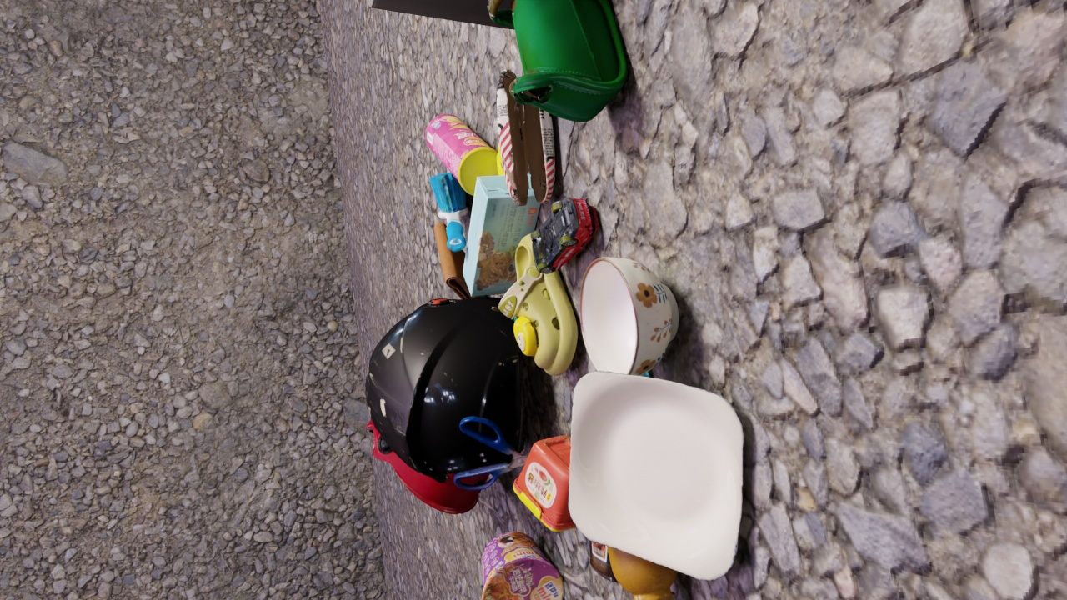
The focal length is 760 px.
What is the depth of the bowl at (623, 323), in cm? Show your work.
Edges: (629, 258), (629, 374)
Real size across the view ≈ 10.6 cm
Apparent size = 374 - 258 = 116 px
Depth = focal length * real size / apparent size = 760 * 10.6 / 116 = 69.4 cm
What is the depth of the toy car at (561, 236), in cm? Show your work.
Edges: (593, 207), (536, 265)
Real size across the view ≈ 9.1 cm
Apparent size = sqrt((593 - 536)^2 + (265 - 207)^2) = 81 px
Depth = focal length * real size / apparent size = 760 * 9.1 / 81 = 85.4 cm
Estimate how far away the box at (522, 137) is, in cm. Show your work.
Edges: (511, 71), (520, 205)
Real size across the view ≈ 16.2 cm
Apparent size = sqrt((520 - 511)^2 + (205 - 71)^2) = 134 px
Depth = focal length * real size / apparent size = 760 * 16.2 / 134 = 91.9 cm
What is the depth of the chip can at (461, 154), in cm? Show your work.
Edges: (434, 116), (485, 176)
Real size across the view ≈ 11.7 cm
Apparent size = sqrt((485 - 434)^2 + (176 - 116)^2) = 79 px
Depth = focal length * real size / apparent size = 760 * 11.7 / 79 = 112.6 cm
